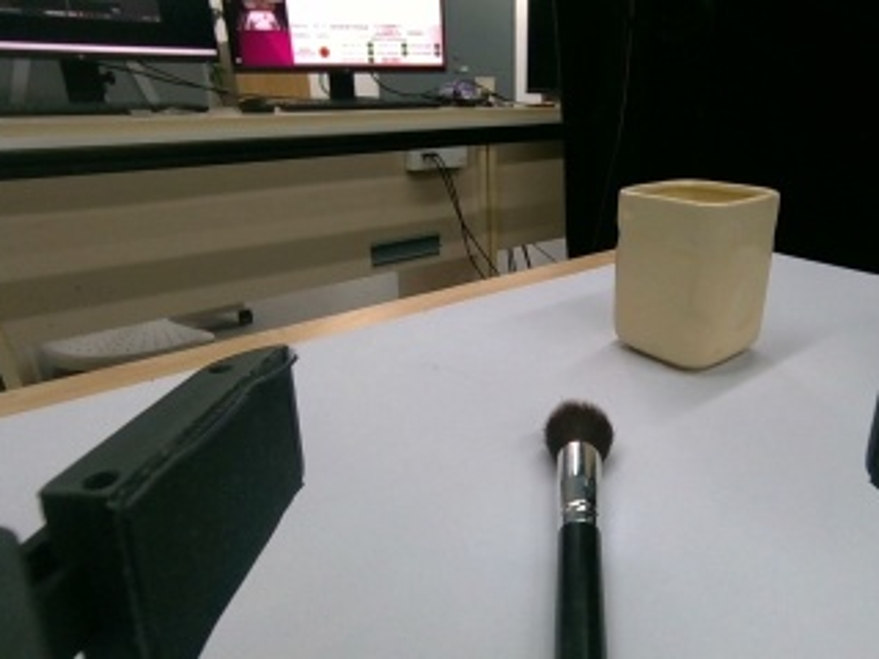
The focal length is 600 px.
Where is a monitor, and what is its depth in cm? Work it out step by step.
Position in the image: (336, 37)
Edge pixels: (232, 50), (443, 50)
Apparent size = 443 − 232 = 211 px
True size ≈ 58.7 cm
Distance = focal length × true size ÷ apparent size = 600 × 58.7 ÷ 211 = 166.9 cm
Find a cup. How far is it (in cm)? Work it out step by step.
Position in the image: (696, 248)
Edge pixels: (615, 269), (769, 277)
Apparent size = √((769 − 615)² + (277 − 269)²) = 154 px
True size ≈ 9.8 cm
Distance = focal length × true size ÷ apparent size = 600 × 9.8 ÷ 154 = 38.2 cm
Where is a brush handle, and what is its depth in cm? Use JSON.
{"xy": [580, 583], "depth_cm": 20.2}
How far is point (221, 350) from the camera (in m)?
0.471
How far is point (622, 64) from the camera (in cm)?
138.3
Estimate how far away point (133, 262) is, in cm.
125.4
